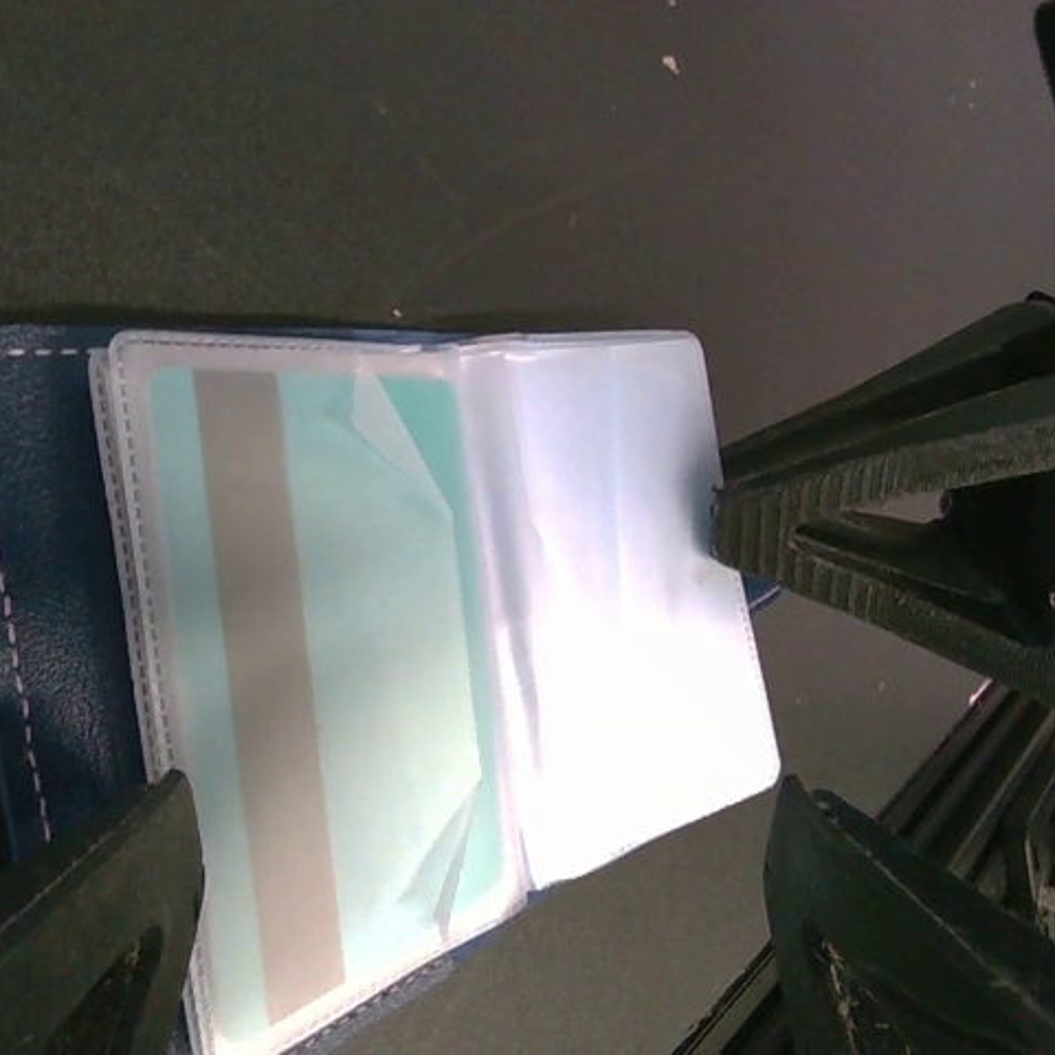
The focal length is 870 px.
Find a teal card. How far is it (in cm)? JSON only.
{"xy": [412, 660], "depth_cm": 13.1}
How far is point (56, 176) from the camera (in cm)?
10.9
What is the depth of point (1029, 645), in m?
0.158
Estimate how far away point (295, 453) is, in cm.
11.8
